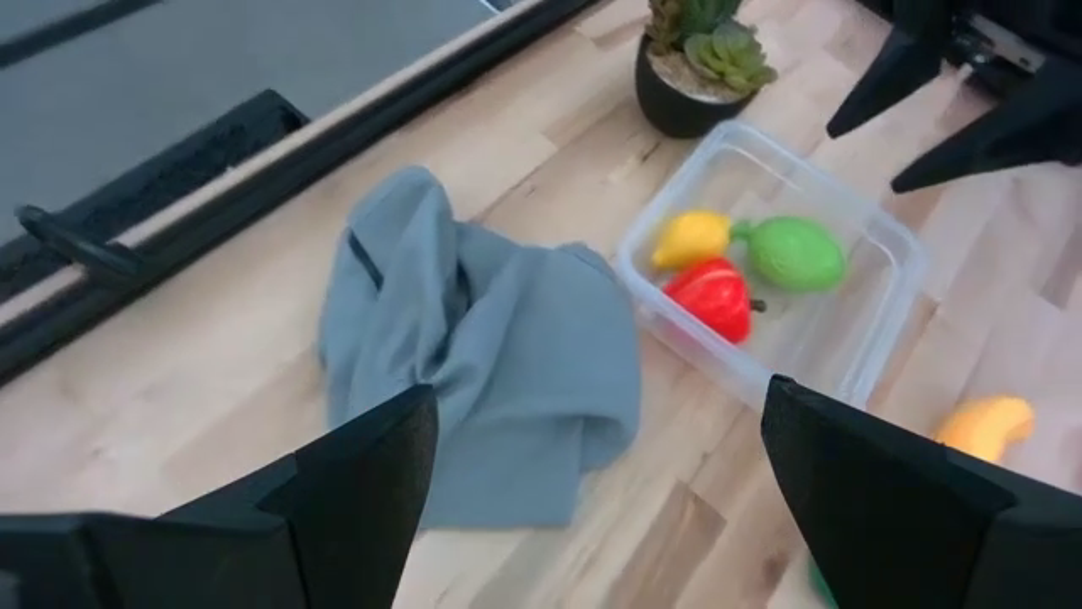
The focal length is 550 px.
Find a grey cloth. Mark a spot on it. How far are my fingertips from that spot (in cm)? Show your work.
Where the fingertips would meet: at (597, 406), depth ≈ 11.0 cm
Grey cloth: at (491, 318), depth ≈ 29.5 cm
Forward = object depth - fingertip depth = 29.5 - 11.0 = 18.5 cm
Right of the fingertips ≈ -4.0 cm
Down from the fingertips ≈ -1.5 cm
Total distance = √(forward² + right² + down²) = √(18.5² + (-4.0)² + (-1.5)²) = 19.0 cm
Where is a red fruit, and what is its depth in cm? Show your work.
Location: (707, 288)
Edges: (686, 269), (751, 318)
Size in pixels = √((751 - 686)² + (318 - 269)²) = 81 px
True size ≈ 5.1 cm
Depth = focal length · true size / size in pixels = 550 · 5.1 / 81 = 34.6 cm
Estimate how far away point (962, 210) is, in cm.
49.2
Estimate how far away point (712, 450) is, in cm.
35.6
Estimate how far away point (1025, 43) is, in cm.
26.0
